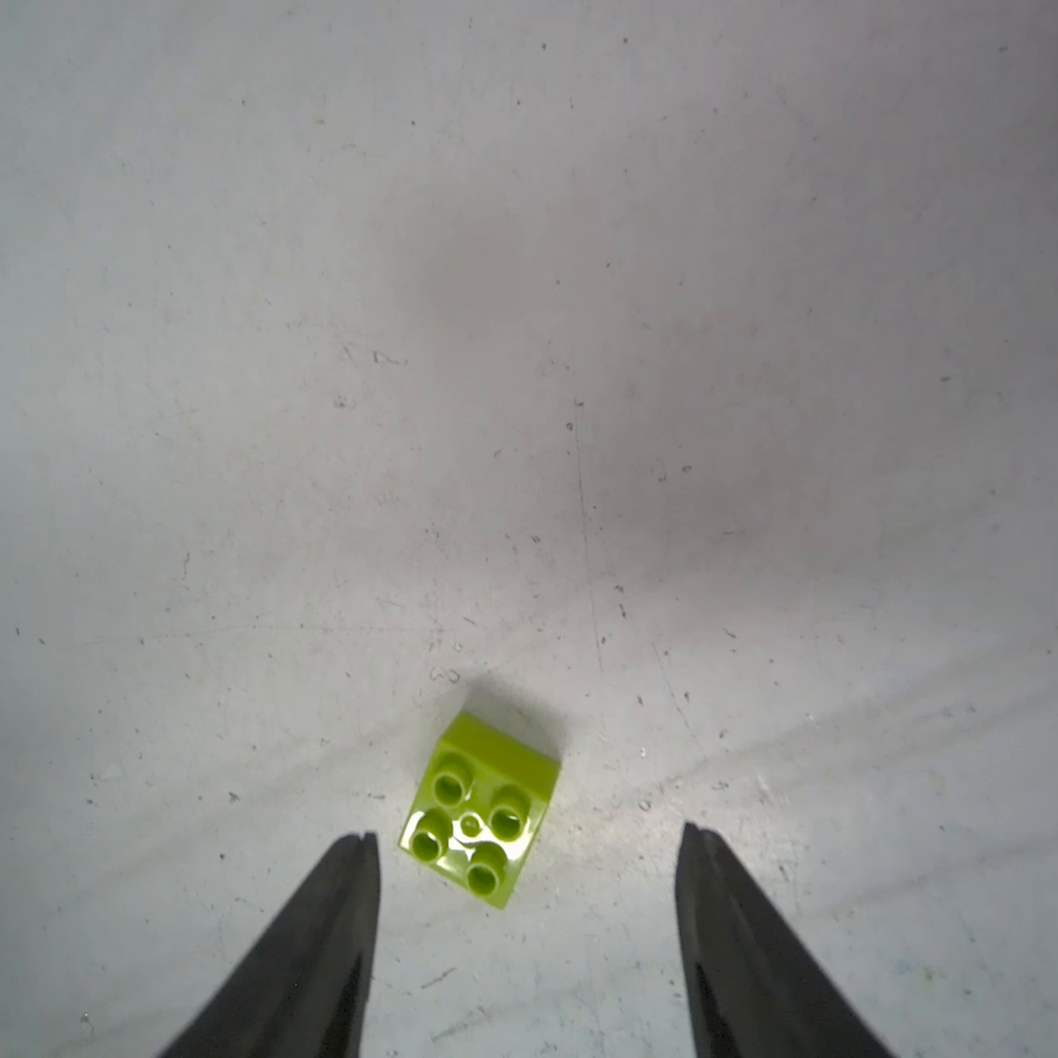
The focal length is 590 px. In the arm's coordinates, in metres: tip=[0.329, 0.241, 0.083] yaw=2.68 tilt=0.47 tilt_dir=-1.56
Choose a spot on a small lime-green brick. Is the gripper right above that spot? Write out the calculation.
Small lime-green brick: at (484, 795)
Going straight down, the gripper lands at: (583, 716)
Gap right in the picture ≈ -0.021 m
Gap up in the picture ≈ -0.013 m
Picture right, in the arm's axes = (cos(yaw), sin(yaw)) = (cos(2.68), sin(2.68)) = (-0.895, 0.445)
Picture up, in the arm's axes = (-sin(yaw), cos(yaw)) = (-0.445, -0.895)
Move = gap right × picture right + gap up × picture up = -0.021 × (-0.895, 0.445) + (-0.013) × (-0.445, -0.895) = (0.025, 0.002) m
Goal = tip + move = (0.329, 0.241) + (0.025, 0.002) = (0.354, 0.243) m
Distance to move = √(0.025² + 0.002²) = 0.025 m
Lined up (within 0.02 m)? 0.025 ≥ 0.02, so no
